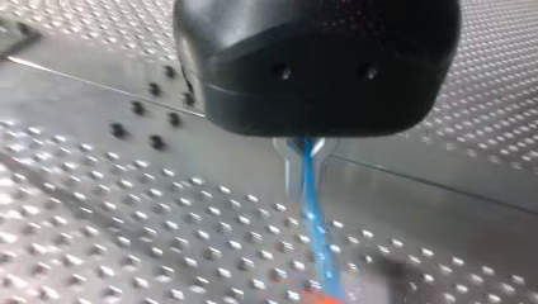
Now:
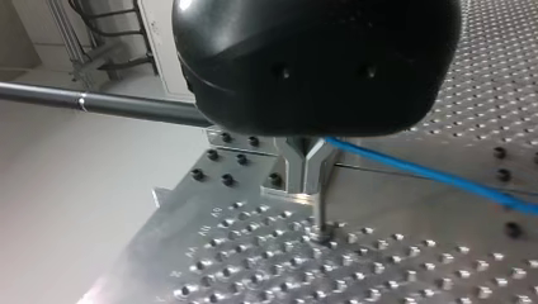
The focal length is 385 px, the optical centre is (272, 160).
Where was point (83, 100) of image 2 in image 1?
out of view
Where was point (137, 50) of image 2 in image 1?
out of view
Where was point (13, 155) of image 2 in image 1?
out of view
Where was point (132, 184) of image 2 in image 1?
out of view
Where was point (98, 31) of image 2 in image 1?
out of view
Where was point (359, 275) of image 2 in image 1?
out of view
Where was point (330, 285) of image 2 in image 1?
out of view
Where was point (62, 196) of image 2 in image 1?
out of view
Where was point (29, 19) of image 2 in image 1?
out of view
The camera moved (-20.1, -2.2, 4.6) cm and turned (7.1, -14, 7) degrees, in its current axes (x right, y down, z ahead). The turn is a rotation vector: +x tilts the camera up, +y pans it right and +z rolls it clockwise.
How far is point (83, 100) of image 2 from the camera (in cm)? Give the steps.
Same point in image 1: out of view, so can't triangulate
Depth ≈ 55.2 cm
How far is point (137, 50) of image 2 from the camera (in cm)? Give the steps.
Same point in image 1: out of view, so can't triangulate
Depth ≈ 216.4 cm
